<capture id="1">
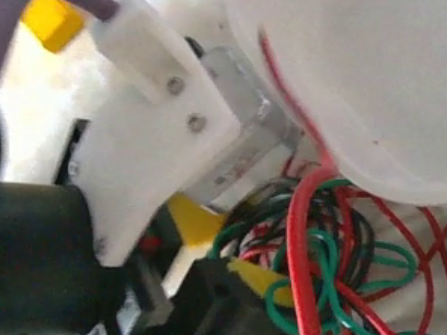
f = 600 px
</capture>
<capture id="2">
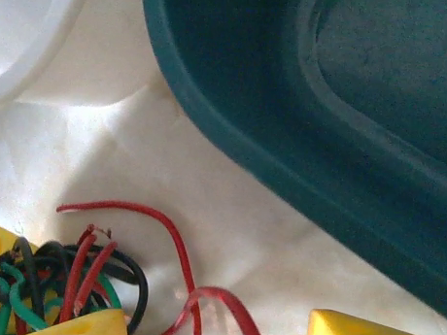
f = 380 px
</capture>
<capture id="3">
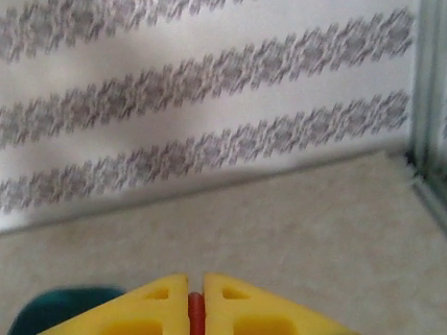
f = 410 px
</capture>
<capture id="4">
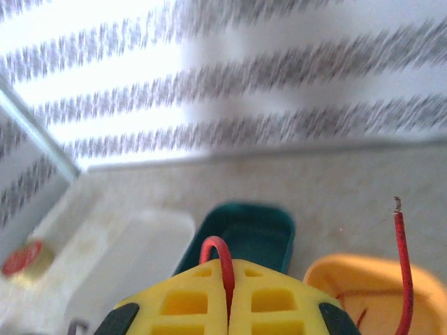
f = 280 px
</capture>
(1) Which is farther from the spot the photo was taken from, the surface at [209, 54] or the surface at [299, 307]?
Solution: The surface at [209, 54]
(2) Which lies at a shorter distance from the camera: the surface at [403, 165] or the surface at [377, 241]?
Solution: The surface at [377, 241]
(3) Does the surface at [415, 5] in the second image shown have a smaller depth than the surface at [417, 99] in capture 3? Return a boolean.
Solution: True
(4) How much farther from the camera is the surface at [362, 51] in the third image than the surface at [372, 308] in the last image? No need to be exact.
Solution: 229 mm
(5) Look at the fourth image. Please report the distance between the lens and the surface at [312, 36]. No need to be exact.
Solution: 481 mm
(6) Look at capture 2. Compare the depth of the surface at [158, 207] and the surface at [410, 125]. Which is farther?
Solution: The surface at [158, 207]
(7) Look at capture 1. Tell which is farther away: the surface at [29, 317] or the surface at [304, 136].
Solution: The surface at [304, 136]
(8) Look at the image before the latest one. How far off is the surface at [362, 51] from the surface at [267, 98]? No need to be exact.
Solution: 152 mm
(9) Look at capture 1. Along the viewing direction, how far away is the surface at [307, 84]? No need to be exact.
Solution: 309 mm
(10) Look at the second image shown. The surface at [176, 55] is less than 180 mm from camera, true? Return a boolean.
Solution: True
